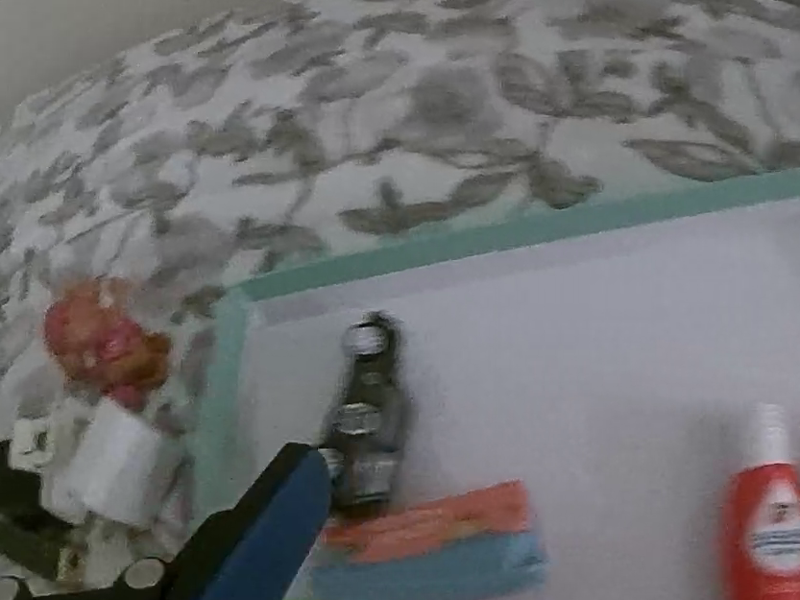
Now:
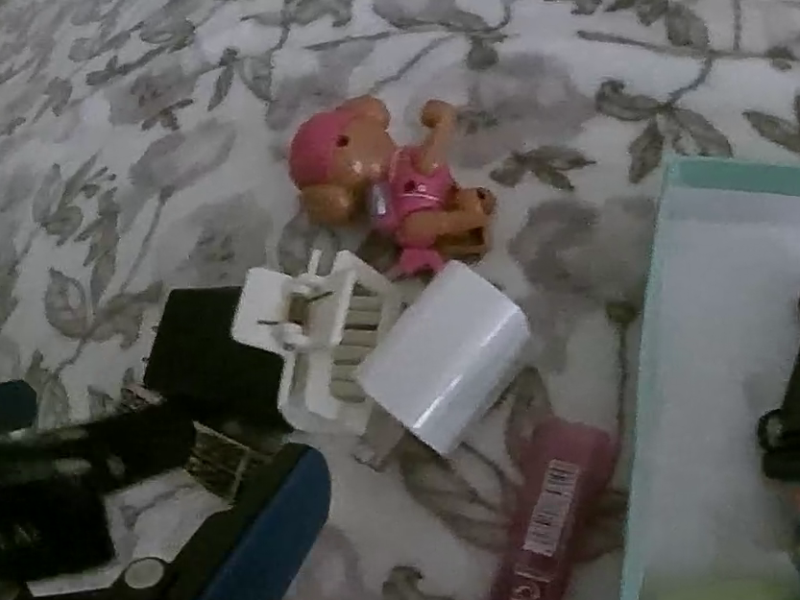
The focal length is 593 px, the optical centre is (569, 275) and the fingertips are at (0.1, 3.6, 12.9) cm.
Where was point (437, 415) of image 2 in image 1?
[103, 503]
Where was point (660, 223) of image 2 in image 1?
[216, 340]
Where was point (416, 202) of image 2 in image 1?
[109, 354]
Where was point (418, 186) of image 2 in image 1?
[110, 342]
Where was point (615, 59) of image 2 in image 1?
[244, 200]
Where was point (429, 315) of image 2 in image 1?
[89, 437]
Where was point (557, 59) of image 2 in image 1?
[205, 212]
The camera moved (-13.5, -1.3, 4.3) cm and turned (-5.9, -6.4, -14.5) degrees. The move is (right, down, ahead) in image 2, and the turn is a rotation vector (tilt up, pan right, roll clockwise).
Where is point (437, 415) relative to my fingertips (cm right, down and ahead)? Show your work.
Match in image 1: (103, 503)
Lens distortion: too large to triangulate
Depth: about 13.9 cm
Right of the camera: about -3.2 cm
Down from the camera: about 3.4 cm
Offset = (right, down, depth) - fingertips = (-3.2, 3.4, 13.9) - (0.1, 3.6, 12.9) = (-3.3, -0.2, 1.0) cm
Would closing now pinch that exact spot? maybe
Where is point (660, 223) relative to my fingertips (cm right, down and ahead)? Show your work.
Match in image 1: (216, 340)
Lens distortion: too large to triangulate
Depth: about 16.4 cm
Right of the camera = (x - centre x) * depth / focal length = (660 - 569) * 16.4 / 593 = 2.5 cm
Down from the camera = (y - centre y) * depth / focal length = (223 - 275) * 16.4 / 593 = -1.4 cm
Offset = (right, down, depth) - fingertips = (2.5, -1.4, 16.4) - (0.1, 3.6, 12.9) = (2.4, -5.0, 3.5) cm
Would closing now pinch that exact spot? no
